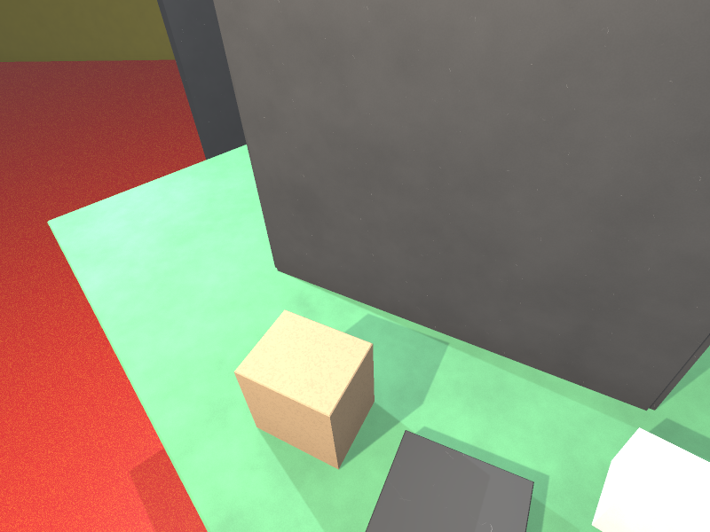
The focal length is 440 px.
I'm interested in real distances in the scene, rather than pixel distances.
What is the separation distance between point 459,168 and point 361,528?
26.8 centimetres

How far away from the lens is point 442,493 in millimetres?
309

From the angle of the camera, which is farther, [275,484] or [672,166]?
[275,484]

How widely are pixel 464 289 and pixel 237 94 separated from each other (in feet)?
0.847

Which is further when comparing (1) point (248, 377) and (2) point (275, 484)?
(2) point (275, 484)

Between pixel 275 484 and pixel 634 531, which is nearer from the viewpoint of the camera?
pixel 634 531

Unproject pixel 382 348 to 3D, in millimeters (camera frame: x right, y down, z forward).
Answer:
(27, 80, 429)

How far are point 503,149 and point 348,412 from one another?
0.215 m

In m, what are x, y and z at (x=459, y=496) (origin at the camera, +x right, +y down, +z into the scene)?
(0.073, 0.162, 0.307)

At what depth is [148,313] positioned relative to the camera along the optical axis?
476mm

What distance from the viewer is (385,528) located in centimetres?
29.5

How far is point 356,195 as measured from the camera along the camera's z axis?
1.243ft

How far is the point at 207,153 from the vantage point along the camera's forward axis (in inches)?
57.61

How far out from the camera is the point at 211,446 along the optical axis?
364mm

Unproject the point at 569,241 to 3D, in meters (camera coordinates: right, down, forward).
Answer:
(0.150, -0.017, 0.307)

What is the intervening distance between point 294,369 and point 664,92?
0.276m

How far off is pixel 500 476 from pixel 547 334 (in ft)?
0.404

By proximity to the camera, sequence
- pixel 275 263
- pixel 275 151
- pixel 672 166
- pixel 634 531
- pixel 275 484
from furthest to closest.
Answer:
pixel 275 263, pixel 275 151, pixel 275 484, pixel 634 531, pixel 672 166

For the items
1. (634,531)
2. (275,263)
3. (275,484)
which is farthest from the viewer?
(275,263)

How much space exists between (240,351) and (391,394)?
0.154m

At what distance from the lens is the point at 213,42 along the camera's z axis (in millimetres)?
1281

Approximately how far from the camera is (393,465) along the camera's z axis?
0.325 m

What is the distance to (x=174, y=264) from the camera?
532 millimetres
